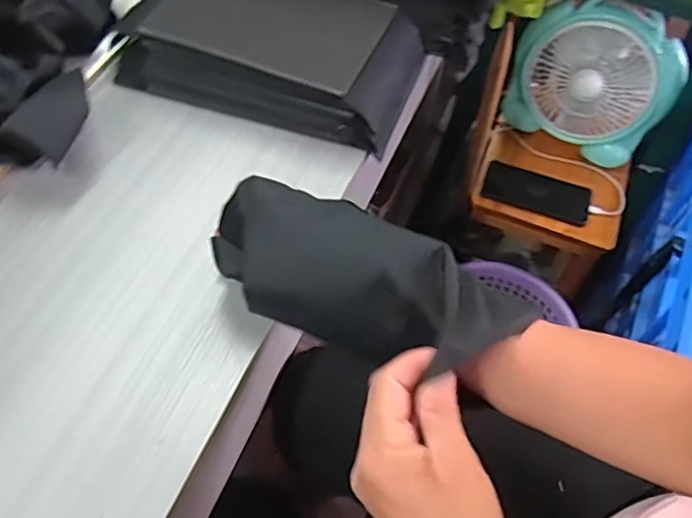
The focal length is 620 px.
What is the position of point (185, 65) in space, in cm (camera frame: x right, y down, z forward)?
(-15.7, -18.9, 60.0)

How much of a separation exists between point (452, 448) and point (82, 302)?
0.350m

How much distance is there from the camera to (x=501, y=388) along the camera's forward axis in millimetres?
383

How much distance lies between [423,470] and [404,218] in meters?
0.820

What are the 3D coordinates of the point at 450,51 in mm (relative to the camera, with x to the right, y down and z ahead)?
(113, -225, 675)

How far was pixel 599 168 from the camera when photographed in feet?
3.335

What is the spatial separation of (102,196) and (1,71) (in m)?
0.131

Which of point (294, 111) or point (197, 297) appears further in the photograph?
point (294, 111)

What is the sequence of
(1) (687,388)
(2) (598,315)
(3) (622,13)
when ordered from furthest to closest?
1. (2) (598,315)
2. (3) (622,13)
3. (1) (687,388)

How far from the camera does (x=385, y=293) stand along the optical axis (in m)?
0.374

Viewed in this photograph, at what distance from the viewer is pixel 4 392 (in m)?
0.463

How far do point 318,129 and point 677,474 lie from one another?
1.325 ft

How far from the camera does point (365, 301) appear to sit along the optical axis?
0.380 meters

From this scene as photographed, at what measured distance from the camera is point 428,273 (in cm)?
36.7

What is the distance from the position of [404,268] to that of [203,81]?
1.131ft

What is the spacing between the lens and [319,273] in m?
0.389

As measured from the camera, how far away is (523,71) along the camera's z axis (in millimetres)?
990

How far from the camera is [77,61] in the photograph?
609 millimetres

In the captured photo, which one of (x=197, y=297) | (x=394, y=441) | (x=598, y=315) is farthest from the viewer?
(x=598, y=315)

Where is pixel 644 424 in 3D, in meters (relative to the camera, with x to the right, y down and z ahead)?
(0.177, 0.098, 0.373)

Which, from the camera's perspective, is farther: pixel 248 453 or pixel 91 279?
pixel 248 453

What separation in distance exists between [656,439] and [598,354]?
0.059 metres

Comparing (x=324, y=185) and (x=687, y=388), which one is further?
(x=324, y=185)
